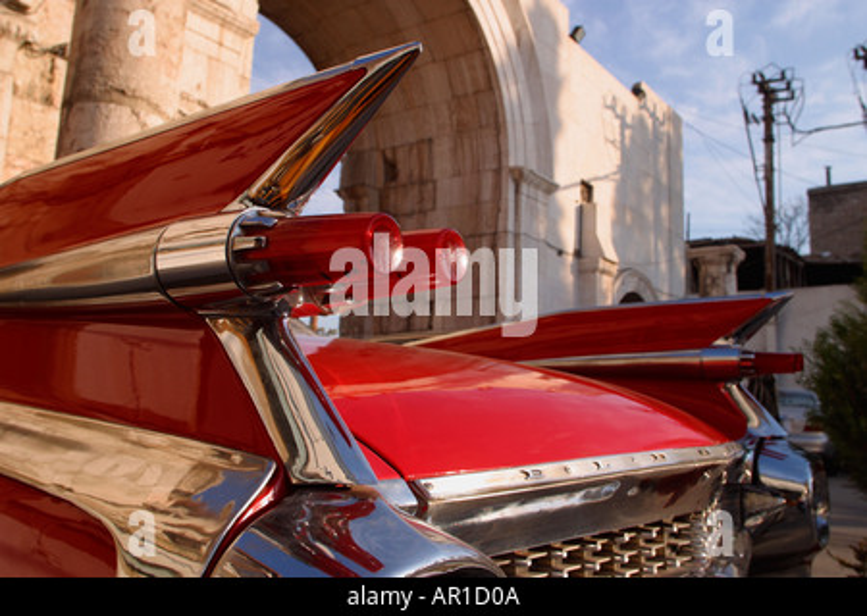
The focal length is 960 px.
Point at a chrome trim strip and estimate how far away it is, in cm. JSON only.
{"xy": [575, 497], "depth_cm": 220.9}
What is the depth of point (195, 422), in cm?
176.1
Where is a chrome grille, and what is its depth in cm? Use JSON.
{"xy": [615, 553], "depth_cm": 239.5}
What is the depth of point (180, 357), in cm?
179.1
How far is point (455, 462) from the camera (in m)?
2.046
